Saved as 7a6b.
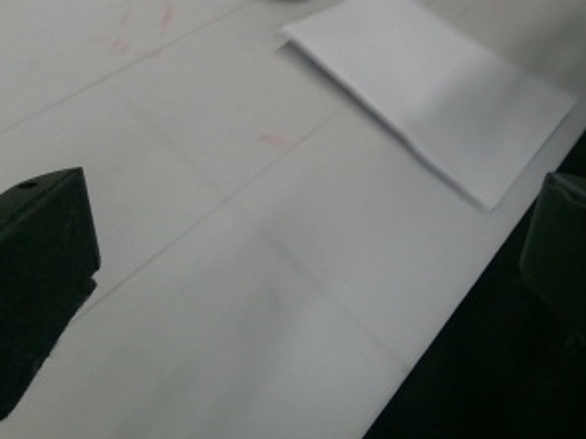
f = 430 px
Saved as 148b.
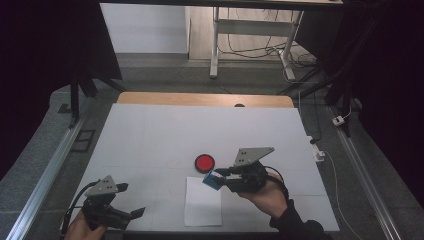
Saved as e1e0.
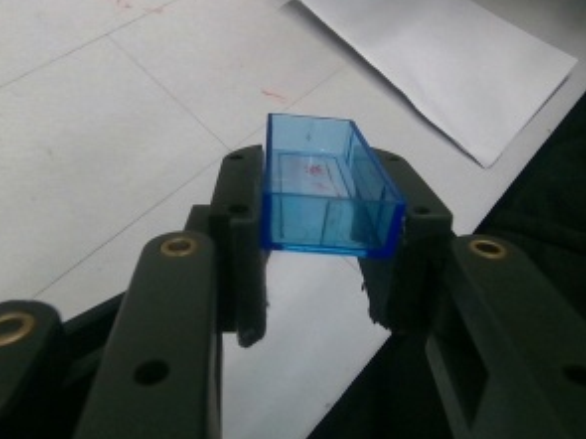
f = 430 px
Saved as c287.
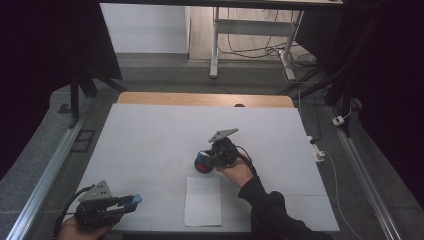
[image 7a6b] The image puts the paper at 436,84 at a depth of 0.26 meters.
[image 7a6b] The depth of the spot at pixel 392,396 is 0.17 meters.
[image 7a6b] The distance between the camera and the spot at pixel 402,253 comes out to 0.20 meters.
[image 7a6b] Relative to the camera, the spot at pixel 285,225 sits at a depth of 0.20 meters.
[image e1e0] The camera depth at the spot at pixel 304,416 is 0.16 meters.
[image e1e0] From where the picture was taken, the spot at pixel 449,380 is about 0.08 meters away.
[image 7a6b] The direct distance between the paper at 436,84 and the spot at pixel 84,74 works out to 0.20 meters.
